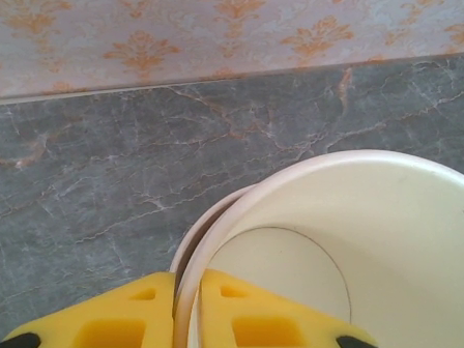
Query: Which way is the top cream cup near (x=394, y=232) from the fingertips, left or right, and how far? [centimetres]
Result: right by 5.8
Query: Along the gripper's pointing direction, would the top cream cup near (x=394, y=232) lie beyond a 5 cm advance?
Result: no
